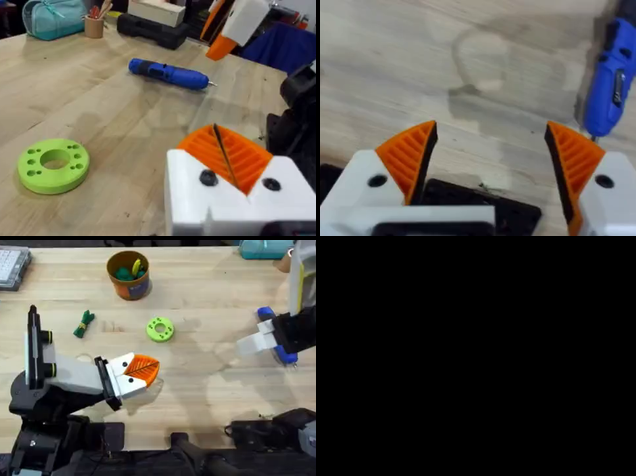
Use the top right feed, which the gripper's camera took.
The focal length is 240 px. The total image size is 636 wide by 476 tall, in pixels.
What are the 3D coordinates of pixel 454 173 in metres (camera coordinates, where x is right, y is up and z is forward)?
(-0.037, -0.086, 0.376)

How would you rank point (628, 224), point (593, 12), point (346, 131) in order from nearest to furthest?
point (628, 224) → point (593, 12) → point (346, 131)

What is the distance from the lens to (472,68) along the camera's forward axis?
1.045 feet

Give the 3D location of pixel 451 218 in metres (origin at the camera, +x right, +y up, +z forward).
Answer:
(-0.010, -0.040, 0.096)

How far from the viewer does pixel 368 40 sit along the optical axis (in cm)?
31.4

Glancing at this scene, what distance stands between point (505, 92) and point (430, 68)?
0.346ft

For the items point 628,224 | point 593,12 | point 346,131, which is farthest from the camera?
point 346,131

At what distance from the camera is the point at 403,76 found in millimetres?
327

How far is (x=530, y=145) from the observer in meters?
0.35

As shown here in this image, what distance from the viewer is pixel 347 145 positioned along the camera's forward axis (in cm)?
36.8

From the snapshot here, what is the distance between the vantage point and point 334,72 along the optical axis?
1.085 feet

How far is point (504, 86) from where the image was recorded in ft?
1.06

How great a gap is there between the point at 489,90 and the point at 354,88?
0.19 metres

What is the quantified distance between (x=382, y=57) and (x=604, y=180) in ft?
0.98

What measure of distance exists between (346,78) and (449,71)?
0.14 metres

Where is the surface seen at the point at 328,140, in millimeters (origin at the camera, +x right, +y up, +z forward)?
(-223, -34, 367)

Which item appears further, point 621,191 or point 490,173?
point 490,173

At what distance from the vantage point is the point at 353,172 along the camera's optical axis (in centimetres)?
12.4

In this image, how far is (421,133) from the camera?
16.4 centimetres

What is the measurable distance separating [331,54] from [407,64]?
4.01 inches

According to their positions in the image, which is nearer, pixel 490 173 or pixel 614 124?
pixel 614 124
